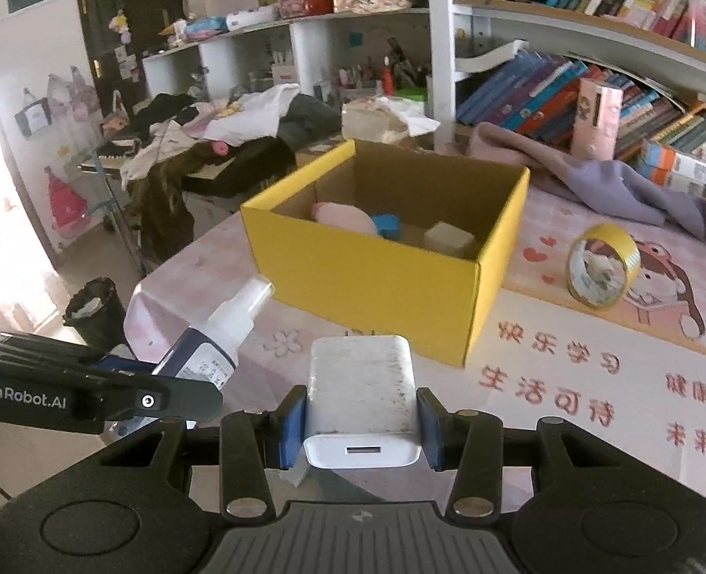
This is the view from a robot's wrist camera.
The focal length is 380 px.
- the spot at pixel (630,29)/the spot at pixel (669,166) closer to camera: the spot at pixel (630,29)
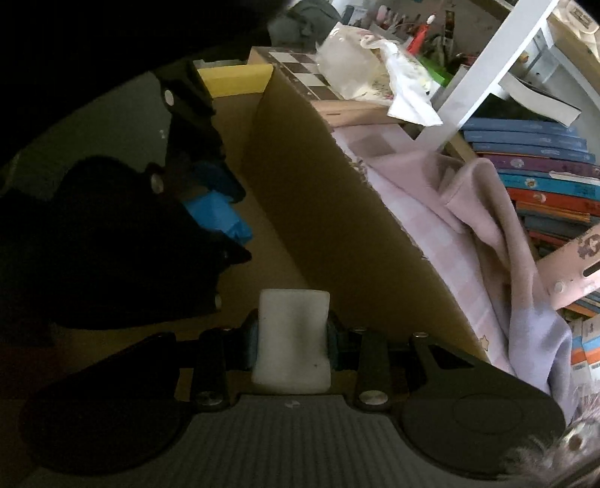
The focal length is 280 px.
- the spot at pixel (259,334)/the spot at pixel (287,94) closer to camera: the spot at pixel (259,334)
